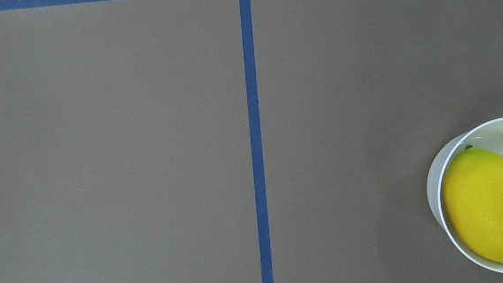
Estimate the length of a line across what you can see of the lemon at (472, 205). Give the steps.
Real size ≈ 8.5 cm
Edge pixels: (472, 147), (472, 249)
Apparent size = 249 - 147 = 102 px
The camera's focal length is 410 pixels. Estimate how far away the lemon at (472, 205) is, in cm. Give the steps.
Distance = focal length × real size / apparent size = 410 × 8.5 / 102 = 34.2 cm
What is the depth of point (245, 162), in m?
0.375
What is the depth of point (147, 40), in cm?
38.0
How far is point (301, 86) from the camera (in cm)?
37.3
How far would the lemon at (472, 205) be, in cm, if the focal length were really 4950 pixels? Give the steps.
Distance = focal length × real size / apparent size = 4950 × 8.5 / 102 = 412.5 cm
